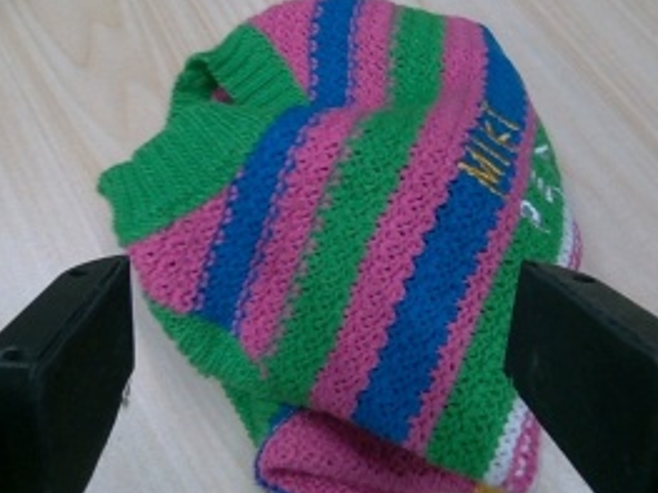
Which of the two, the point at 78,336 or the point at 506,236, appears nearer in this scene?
the point at 78,336

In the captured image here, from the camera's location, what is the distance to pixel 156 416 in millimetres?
181

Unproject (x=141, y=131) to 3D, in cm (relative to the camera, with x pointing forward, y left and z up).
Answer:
(21.2, 7.6, 4.6)

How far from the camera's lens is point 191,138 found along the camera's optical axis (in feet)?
0.508

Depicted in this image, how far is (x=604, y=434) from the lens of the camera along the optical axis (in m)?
0.078

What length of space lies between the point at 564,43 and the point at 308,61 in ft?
0.340

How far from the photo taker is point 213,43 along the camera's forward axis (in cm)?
22.3

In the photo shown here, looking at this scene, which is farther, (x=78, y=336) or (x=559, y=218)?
(x=559, y=218)

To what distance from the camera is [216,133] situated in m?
0.155

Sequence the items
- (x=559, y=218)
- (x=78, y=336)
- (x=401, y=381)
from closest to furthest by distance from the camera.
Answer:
(x=78, y=336) < (x=401, y=381) < (x=559, y=218)

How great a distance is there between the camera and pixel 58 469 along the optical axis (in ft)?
0.212

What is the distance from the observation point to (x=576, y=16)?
0.736 ft

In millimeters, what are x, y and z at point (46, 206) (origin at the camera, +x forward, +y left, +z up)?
(203, 111, 16)

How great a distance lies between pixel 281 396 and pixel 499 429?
56 millimetres

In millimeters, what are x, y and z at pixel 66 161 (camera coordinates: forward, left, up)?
(208, 106, 34)

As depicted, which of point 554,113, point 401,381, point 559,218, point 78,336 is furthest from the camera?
point 554,113

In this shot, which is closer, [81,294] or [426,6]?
[81,294]

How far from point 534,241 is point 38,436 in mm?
132

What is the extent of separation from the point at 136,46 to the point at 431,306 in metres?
0.167

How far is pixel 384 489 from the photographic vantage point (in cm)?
15.3

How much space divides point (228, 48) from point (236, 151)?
2.44 inches

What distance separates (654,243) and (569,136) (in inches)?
1.86

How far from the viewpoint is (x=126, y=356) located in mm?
91
